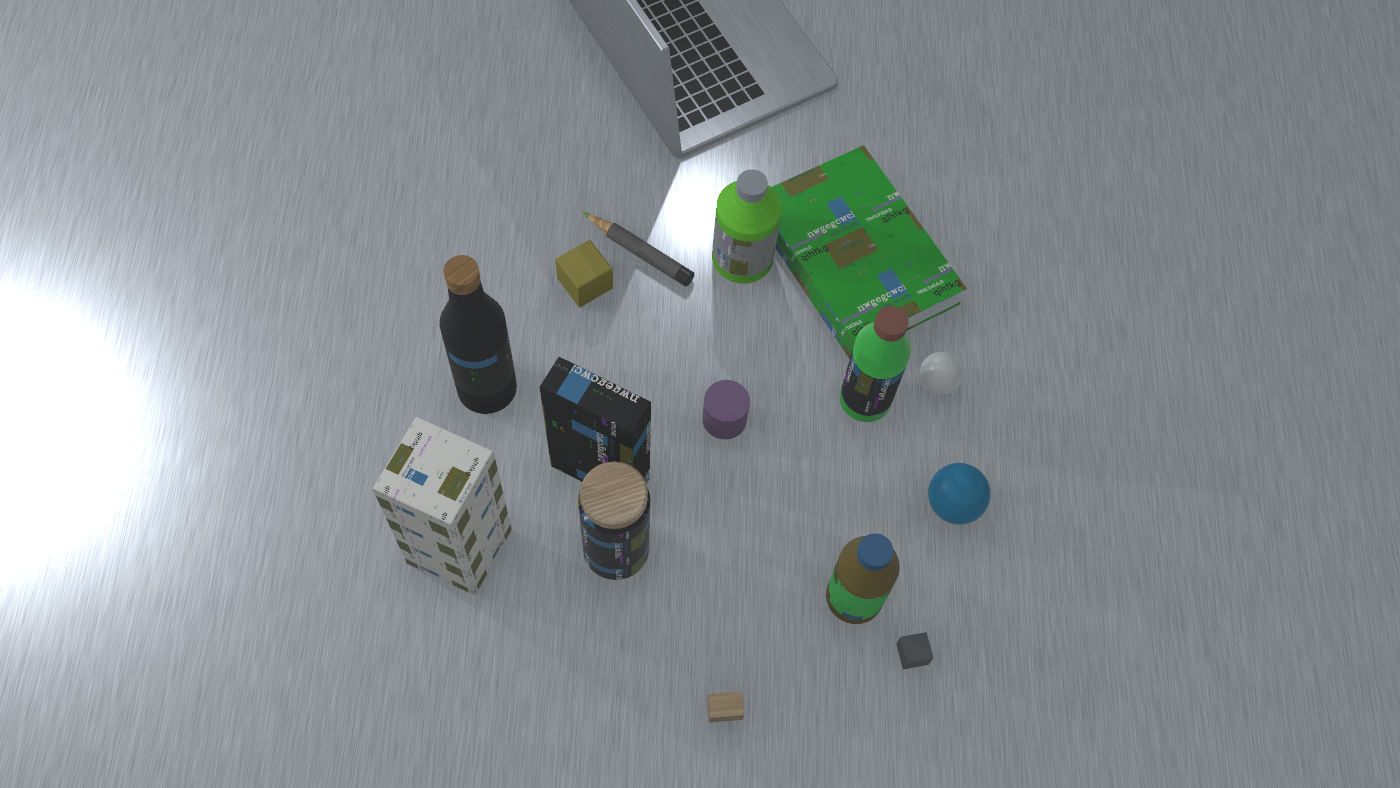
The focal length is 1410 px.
**Question:** I'd like the distance from the camera to the ball at (959, 493). A rough figure will do. Say it as you would aloud.
**Answer:** one hundred thirty-three centimetres

**Question:** Quick one: depth of the point at (760, 6)? A rough figure will do. Say it as you would aloud.
**Answer:** one hundred sixty-three centimetres

**Question:** what is distance of the marker at (643, 250) to the camera
A rough figure will do. Say it as you would aloud.
**Answer:** one hundred forty-seven centimetres

